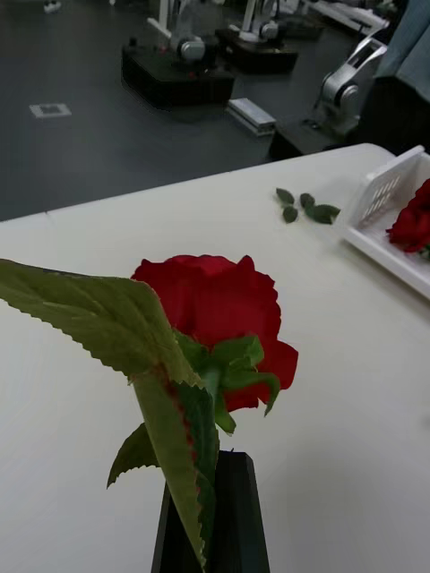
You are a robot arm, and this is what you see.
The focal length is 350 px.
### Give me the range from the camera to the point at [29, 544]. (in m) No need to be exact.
0.3 m

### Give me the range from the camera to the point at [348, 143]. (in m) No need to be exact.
2.1 m

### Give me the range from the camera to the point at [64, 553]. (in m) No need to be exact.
0.3 m

